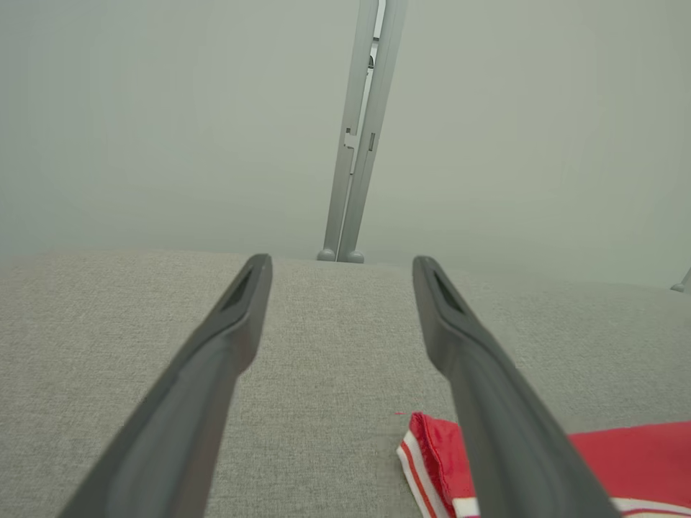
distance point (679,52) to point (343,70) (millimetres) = 697
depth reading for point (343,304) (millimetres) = 376
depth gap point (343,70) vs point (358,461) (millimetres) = 394
